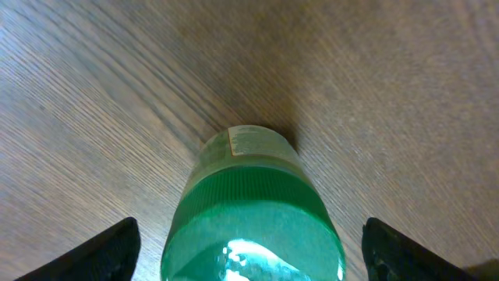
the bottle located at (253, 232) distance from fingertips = 18 millimeters
